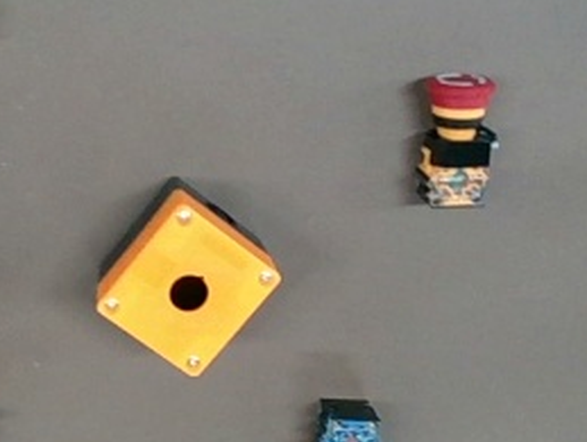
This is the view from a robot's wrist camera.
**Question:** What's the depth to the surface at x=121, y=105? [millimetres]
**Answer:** 505

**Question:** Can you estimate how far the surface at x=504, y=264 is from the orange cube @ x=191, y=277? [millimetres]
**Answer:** 210

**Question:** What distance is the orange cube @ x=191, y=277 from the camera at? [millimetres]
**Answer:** 490

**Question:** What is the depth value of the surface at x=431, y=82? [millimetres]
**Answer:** 521

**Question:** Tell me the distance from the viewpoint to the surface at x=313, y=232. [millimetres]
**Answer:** 552

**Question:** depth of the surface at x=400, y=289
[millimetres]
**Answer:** 575

